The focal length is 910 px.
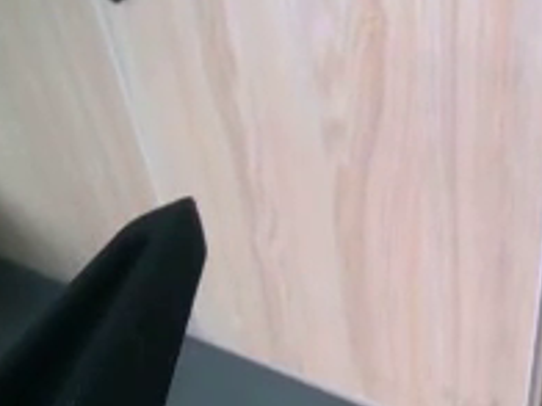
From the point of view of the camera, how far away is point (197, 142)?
85.3cm

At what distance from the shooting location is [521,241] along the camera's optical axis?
71.8cm

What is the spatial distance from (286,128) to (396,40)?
0.503ft

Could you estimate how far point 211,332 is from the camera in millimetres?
1073

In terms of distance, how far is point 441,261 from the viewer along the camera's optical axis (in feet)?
2.568

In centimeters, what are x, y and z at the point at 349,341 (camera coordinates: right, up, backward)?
(8.3, -14.5, -93.8)

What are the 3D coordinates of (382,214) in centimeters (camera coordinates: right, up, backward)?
(9.7, -1.1, -78.1)

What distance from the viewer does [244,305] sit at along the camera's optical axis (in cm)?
99.6

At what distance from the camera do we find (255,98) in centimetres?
77.4

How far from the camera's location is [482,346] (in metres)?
0.832

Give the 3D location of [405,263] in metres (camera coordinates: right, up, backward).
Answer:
(0.121, -0.056, -0.810)

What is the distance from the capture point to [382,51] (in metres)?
0.668

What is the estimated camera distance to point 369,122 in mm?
724

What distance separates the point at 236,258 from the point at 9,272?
44.3cm
